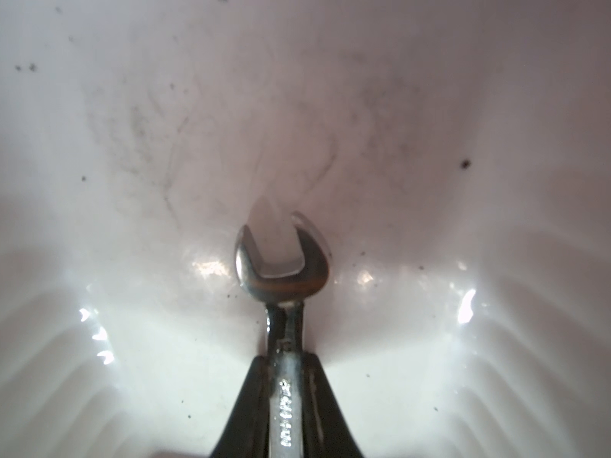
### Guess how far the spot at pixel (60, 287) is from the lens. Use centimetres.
Approximately 8 centimetres.

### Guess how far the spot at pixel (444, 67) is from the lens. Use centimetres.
Approximately 6 centimetres.

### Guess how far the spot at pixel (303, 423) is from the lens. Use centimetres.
Approximately 7 centimetres.

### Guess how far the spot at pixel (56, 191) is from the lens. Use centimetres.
Approximately 7 centimetres.

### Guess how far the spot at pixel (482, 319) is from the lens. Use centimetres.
Approximately 9 centimetres.

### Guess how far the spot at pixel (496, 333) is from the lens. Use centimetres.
Approximately 8 centimetres.

